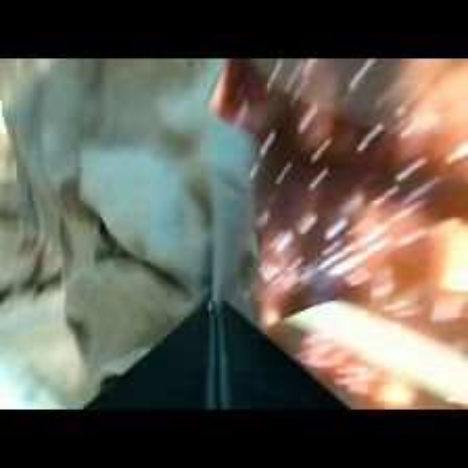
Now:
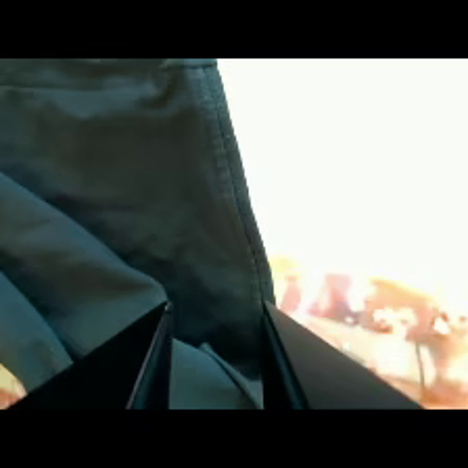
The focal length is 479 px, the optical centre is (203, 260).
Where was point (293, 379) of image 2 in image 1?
on the gripper
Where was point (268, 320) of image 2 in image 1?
on the gripper
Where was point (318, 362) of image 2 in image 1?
on the gripper
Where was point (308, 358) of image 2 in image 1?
on the gripper
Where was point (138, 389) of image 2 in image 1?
on the gripper
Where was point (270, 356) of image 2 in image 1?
on the gripper
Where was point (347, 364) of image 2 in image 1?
on the gripper
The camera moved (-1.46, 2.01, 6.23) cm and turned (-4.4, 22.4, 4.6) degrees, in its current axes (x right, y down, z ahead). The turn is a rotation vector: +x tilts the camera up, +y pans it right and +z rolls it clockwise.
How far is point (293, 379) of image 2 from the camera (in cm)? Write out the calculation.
Match in image 1: it moves with the camera, so can't triangulate
Depth by eye: about 12.2 cm
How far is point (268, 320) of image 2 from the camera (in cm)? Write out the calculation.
Match in image 1: it moves with the camera, so can't triangulate
Depth by eye: about 15.0 cm
